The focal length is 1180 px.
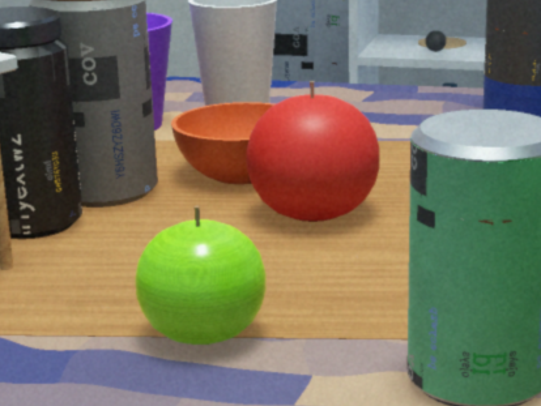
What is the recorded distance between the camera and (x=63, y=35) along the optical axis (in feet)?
2.423

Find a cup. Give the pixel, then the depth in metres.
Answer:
[234, 45], 0.897 metres

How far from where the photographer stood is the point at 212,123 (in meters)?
0.862

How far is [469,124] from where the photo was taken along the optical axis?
0.508 metres

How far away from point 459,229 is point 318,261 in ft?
0.667

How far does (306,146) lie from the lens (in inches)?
27.62

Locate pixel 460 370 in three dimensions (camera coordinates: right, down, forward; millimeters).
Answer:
(83, 73, 509)

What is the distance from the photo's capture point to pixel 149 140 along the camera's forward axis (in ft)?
2.576

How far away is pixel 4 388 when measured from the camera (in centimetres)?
55.2

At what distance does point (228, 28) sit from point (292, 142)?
215mm

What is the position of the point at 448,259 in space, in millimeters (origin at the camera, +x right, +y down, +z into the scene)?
(75, 24, 495)

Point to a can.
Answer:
[484,256]

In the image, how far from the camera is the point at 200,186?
81.7cm

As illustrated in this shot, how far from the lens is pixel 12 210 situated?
0.718m

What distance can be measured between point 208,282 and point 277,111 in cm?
19.5

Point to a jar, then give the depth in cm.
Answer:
[26, 120], 70.1 cm
